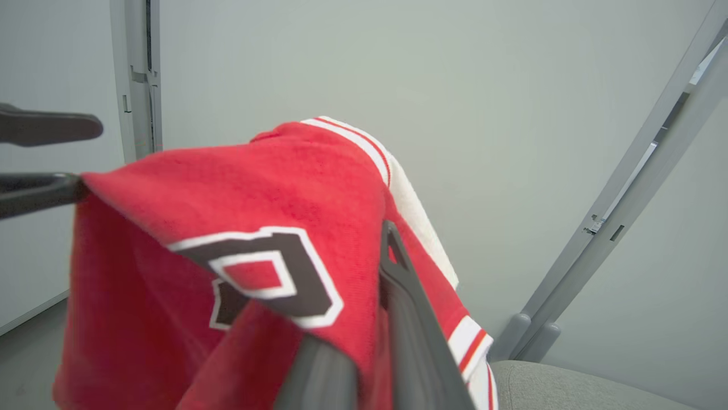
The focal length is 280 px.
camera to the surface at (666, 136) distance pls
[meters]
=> approx. 0.453 m
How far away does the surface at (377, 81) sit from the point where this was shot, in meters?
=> approx. 0.523 m
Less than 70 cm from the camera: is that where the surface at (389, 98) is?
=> yes
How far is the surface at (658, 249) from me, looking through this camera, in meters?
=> approx. 0.512 m
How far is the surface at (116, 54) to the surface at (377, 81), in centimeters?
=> approx. 49.6 cm
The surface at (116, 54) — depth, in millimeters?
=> approx. 498 mm
